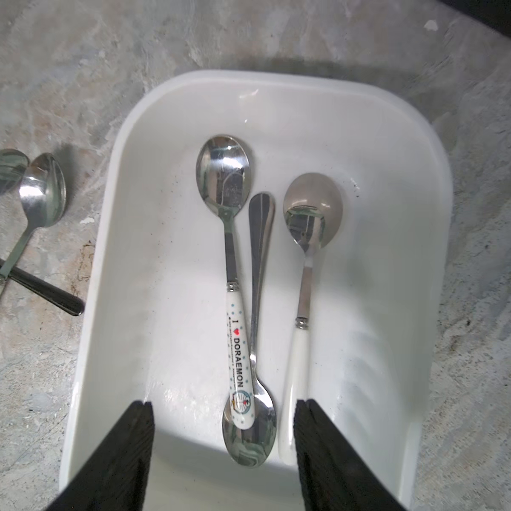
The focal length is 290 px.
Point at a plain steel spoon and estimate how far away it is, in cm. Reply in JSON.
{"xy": [260, 265], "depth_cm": 19.7}
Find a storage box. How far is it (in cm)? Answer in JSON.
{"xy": [139, 265], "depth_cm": 19.3}
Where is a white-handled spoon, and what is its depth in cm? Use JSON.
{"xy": [303, 310], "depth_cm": 19.0}
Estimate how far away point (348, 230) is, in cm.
19.0
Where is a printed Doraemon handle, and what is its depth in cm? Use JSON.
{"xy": [234, 318], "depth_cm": 19.4}
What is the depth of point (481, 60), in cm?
18.8
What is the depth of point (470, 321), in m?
0.183
